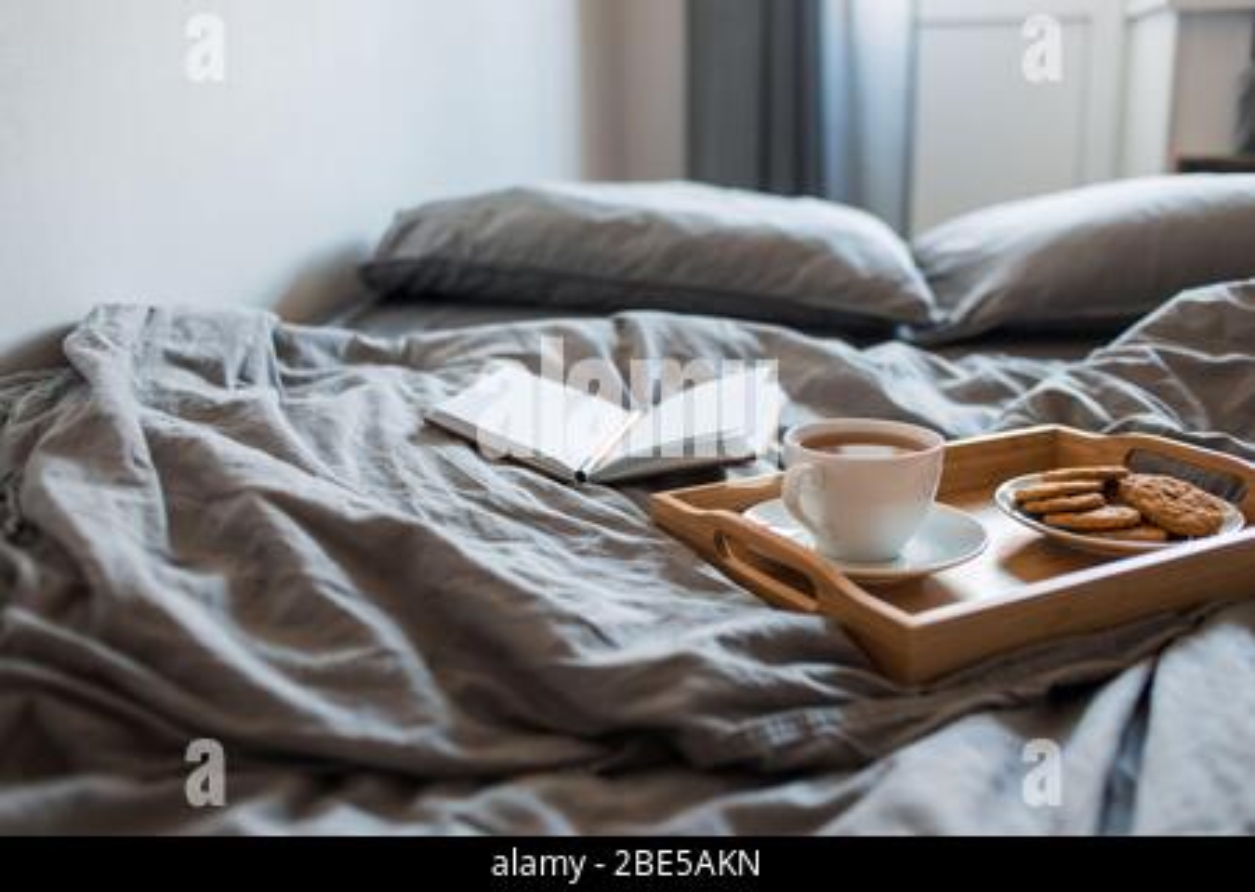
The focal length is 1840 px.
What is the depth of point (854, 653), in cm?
106.9
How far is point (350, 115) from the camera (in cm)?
201.0
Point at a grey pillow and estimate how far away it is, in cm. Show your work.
Position in the image: (659, 255)
Endpoints: (386, 238), (921, 277)
Span in the image = √((921 - 386)² + (277 - 238)²) = 536 px
Actual span ≈ 56.2 cm
Depth = focal length · actual span / span in the image = 1840 · 56.2 / 536 = 192.9 cm
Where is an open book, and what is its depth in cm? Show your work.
Position in the image: (612, 427)
Endpoints: (428, 419), (776, 425)
Span in the image = √((776 - 428)² + (425 - 419)²) = 348 px
Actual span ≈ 25.6 cm
Depth = focal length · actual span / span in the image = 1840 · 25.6 / 348 = 135.4 cm
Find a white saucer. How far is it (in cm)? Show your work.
Position in the image: (913, 561)
Endpoints: (746, 514), (983, 550)
Span in the image = √((983 - 746)² + (550 - 514)²) = 240 px
Actual span ≈ 15.6 cm
Depth = focal length · actual span / span in the image = 1840 · 15.6 / 240 = 119.6 cm
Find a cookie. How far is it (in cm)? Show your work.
Position in the image: (1175, 503)
Endpoints: (1122, 483), (1222, 525)
Span in the image = √((1222 - 1122)² + (525 - 483)²) = 108 px
Actual span ≈ 7.1 cm
Depth = focal length · actual span / span in the image = 1840 · 7.1 / 108 = 121.0 cm
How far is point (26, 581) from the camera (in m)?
1.029
